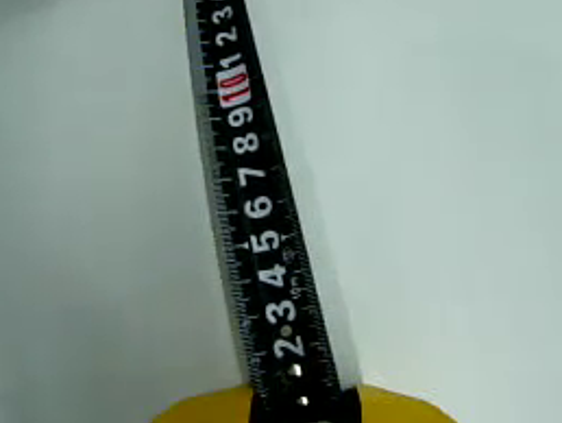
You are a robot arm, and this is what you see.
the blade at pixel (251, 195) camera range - 12.5 cm.
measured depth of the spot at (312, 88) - 14.9 cm.
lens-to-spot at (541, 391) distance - 12.5 cm.
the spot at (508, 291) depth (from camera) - 13.2 cm.
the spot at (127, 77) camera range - 15.6 cm.
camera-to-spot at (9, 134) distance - 15.5 cm.
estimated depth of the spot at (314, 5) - 15.6 cm.
